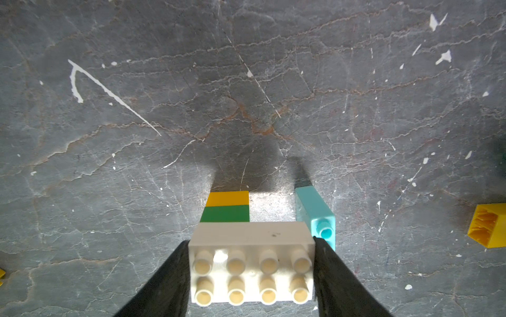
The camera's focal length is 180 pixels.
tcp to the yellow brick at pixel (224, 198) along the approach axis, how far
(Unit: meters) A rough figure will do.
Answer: 0.04 m
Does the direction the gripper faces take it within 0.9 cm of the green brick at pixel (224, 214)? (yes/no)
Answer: No
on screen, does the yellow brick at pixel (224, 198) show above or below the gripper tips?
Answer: Above
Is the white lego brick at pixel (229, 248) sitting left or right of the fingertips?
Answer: Left
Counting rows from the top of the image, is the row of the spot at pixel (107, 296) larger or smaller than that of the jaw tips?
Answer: Larger
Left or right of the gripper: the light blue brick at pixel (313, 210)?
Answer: Right
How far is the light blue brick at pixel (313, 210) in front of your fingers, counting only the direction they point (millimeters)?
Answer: 25 mm
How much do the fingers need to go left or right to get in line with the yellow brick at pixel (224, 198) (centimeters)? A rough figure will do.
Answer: 2 cm left
